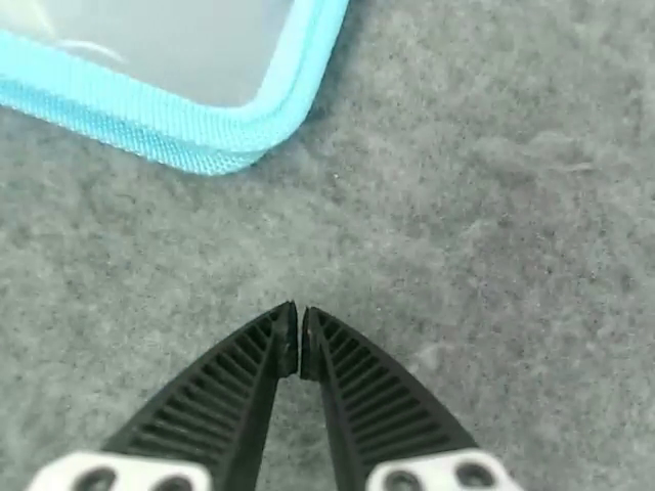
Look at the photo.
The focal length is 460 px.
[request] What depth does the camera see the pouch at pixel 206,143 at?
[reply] 4.5 in
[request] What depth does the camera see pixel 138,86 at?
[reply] 4.4 in
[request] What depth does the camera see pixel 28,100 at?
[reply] 4.6 in
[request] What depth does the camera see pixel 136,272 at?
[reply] 5.2 in
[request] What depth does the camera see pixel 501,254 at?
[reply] 5.9 in
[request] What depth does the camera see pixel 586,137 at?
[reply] 6.2 in
